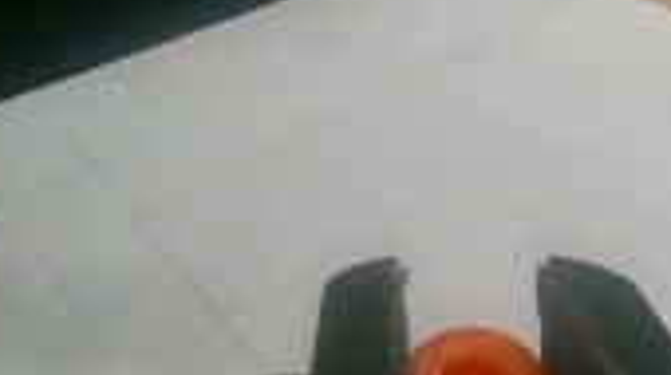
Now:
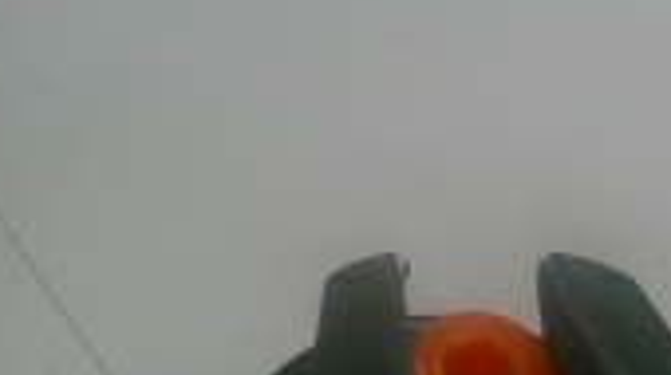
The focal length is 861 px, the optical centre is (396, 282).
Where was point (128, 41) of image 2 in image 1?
[345, 260]
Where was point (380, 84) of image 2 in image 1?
[521, 280]
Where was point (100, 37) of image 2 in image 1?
[326, 258]
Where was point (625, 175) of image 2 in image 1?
out of view
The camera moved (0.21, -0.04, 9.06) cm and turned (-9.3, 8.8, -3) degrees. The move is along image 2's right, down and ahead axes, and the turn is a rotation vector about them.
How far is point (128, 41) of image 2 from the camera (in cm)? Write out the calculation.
In image 1: (345, 260)
Lens distortion: small
With the camera's turn undone = (345, 260) rotated by (9.3, -8.8, 3) degrees = (213, 110)
Shift in x = 213 - 128 = 85 px
Pixels from centre = 213 - 396 = -183 px
Depth = (focal length · move right - pixels from centre · move ahead) / shift = (861 · 0.21 - (-183) · 9.06) / 85 = (180.81 - (-1657.98)) / 85 = 1838.79 / 85 = 21.6 cm
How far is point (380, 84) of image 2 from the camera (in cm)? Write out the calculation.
In image 1: (521, 280)
Lens distortion: small
With the camera's turn undone = (521, 280) rotated by (9.3, -8.8, 3) degrees = (392, 143)
Shift in y = 143 - 84 = 59 px
Pixels from centre = 143 - 282 = -139 px
Depth = (focal length · move down - pixels from centre · move ahead) / shift = (861 · (-0.04) - (-139) · 9.06) / 59 = (-34.44 - (-1259.34)) / 59 = 1224.9 / 59 = 20.8 cm
